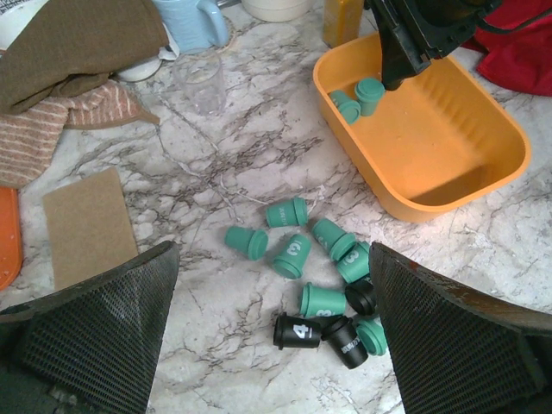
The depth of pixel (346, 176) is 42.0 centimetres.
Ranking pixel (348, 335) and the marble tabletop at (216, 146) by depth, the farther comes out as the marble tabletop at (216, 146).
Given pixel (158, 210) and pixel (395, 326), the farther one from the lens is pixel (158, 210).
